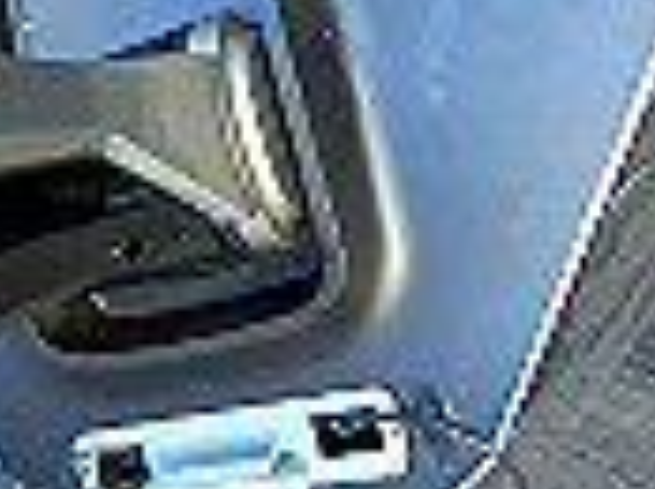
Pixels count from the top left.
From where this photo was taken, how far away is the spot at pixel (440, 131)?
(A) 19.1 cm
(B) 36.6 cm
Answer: B
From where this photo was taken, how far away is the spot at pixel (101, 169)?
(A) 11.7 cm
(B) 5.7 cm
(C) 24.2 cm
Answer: C
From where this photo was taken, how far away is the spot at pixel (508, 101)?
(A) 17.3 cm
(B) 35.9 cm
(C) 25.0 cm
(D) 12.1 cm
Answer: B
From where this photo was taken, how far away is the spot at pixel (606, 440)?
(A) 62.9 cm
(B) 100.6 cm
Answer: A
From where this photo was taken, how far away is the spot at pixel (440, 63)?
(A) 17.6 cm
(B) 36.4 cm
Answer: B
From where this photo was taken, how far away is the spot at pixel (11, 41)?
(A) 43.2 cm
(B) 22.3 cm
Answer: A
